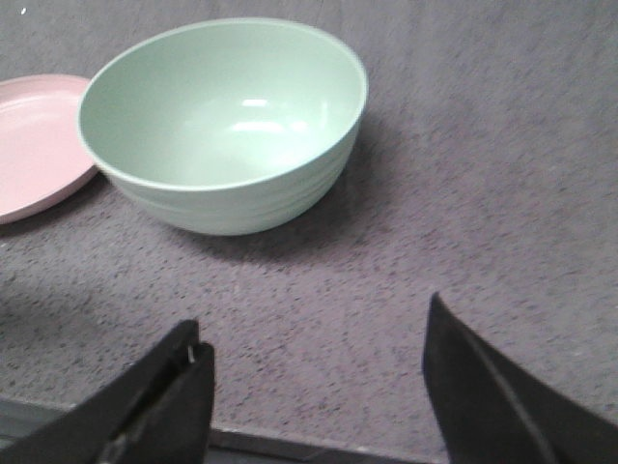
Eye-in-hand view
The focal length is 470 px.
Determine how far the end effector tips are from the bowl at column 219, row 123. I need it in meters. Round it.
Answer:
0.34 m.
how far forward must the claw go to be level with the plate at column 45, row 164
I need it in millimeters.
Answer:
317 mm.
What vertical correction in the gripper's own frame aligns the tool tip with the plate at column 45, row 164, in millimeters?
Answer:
Down: 32 mm.
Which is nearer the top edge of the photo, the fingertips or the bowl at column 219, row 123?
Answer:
The bowl at column 219, row 123.
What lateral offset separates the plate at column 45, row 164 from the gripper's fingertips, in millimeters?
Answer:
Left: 237 mm.
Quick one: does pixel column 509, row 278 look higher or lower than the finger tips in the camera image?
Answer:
Higher.
